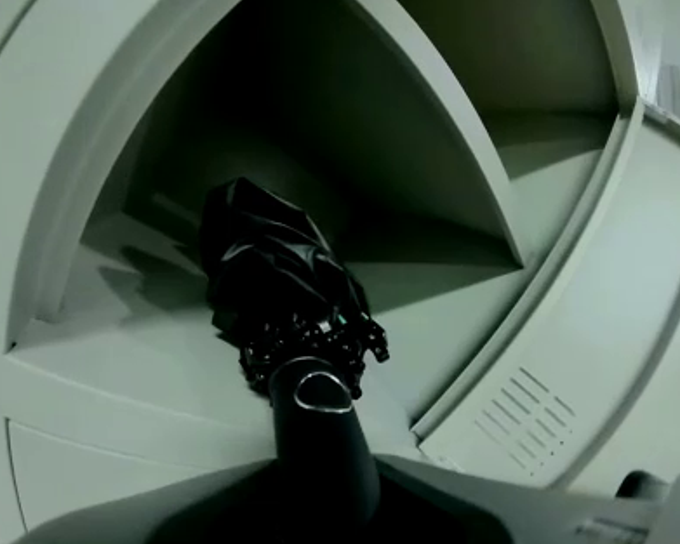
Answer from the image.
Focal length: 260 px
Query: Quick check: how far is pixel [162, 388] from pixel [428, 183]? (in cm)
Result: 26.2 cm.
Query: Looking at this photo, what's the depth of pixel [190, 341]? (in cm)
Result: 12.7 cm.
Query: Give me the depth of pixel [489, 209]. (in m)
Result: 0.209 m.
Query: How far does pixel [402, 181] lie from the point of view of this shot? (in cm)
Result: 28.8 cm.
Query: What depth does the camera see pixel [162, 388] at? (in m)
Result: 0.085 m.
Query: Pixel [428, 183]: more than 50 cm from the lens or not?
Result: No.
